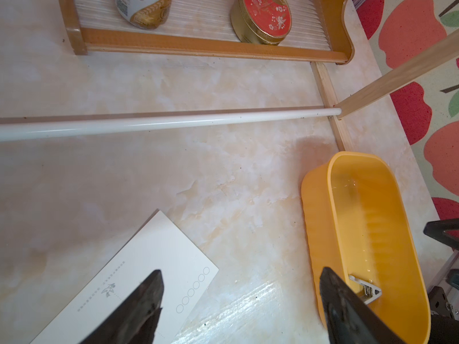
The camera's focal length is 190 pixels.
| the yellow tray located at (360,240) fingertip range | 33 centimeters |
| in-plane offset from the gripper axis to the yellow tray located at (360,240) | right: 21 centimeters; down: 17 centimeters |
